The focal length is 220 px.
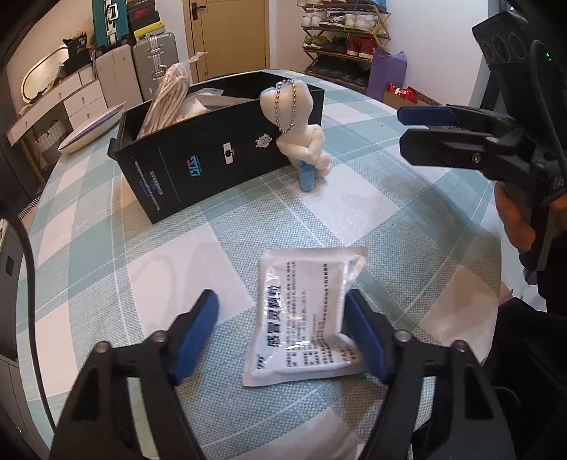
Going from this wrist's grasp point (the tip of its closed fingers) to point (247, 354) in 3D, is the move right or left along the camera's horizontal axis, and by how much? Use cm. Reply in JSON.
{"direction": "left", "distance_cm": 1.8}

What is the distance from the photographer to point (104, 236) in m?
0.153

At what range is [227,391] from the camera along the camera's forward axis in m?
0.092

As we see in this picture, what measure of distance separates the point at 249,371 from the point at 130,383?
8.1cm

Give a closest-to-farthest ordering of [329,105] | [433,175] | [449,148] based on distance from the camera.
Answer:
[449,148]
[433,175]
[329,105]

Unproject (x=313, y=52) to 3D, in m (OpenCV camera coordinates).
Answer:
(0.244, -1.464, 1.267)

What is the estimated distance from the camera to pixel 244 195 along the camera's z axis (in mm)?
181

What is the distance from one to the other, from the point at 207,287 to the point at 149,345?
67 millimetres

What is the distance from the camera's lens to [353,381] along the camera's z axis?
0.095 meters

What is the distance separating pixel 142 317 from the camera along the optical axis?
0.375 ft

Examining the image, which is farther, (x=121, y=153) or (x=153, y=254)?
(x=153, y=254)

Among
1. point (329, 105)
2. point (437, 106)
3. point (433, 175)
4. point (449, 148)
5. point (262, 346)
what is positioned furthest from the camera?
point (329, 105)

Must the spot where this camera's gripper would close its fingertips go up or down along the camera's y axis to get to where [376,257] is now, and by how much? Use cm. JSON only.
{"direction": "up", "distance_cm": 1.9}

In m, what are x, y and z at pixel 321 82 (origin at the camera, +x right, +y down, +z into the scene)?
(0.096, -0.377, 0.435)

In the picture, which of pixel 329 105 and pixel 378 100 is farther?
pixel 378 100

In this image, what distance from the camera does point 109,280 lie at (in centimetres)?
12.8

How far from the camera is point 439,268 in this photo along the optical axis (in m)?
0.137

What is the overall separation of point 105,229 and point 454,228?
0.336m

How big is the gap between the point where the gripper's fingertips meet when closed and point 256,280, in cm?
1.8

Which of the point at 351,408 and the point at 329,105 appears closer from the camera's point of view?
the point at 351,408

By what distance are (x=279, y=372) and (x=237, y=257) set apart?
8.0cm

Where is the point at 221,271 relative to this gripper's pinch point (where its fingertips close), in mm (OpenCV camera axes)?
(-40, -11, 7)

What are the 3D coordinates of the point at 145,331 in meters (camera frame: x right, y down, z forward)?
(-0.087, 0.062, 0.109)

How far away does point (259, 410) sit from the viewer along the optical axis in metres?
0.086

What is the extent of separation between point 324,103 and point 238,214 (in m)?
0.298

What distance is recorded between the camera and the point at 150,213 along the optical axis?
0.501ft

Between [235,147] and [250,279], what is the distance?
10.1 centimetres
